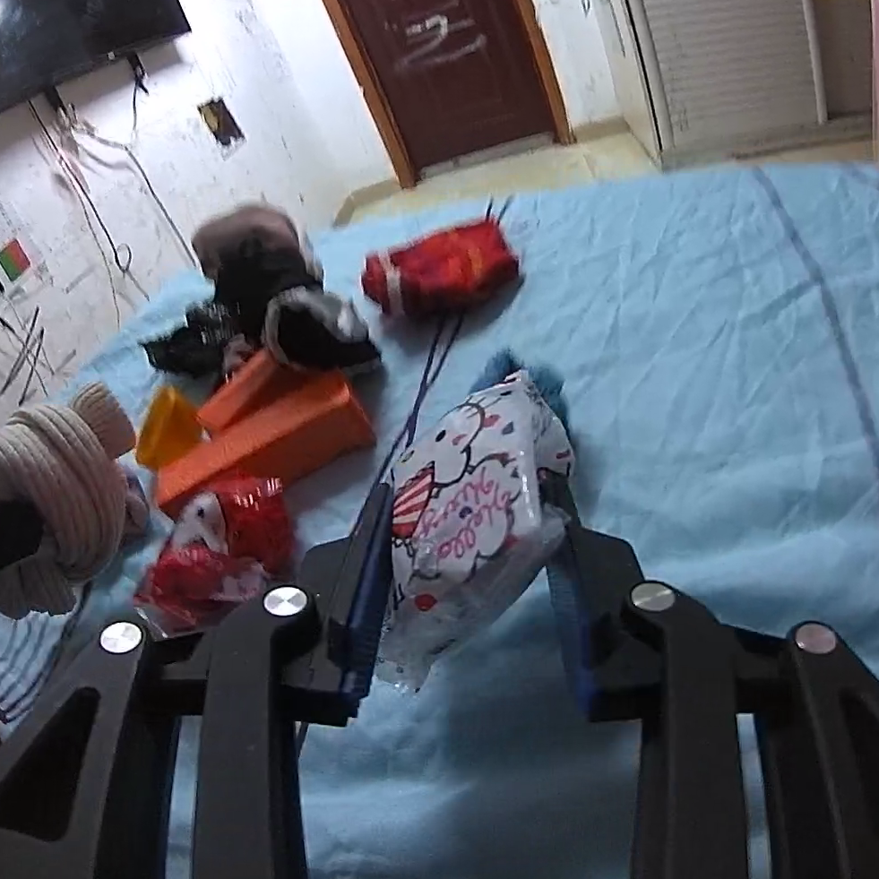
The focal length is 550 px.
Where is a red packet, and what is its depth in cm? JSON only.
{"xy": [441, 270], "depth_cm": 26.5}
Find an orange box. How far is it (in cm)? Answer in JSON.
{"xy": [276, 430], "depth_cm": 19.7}
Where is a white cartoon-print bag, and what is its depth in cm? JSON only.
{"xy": [472, 503], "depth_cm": 9.7}
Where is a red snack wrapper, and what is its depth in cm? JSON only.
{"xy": [220, 547], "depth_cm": 15.5}
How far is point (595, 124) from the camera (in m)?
2.491
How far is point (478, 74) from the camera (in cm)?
238.8
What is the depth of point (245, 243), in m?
0.220
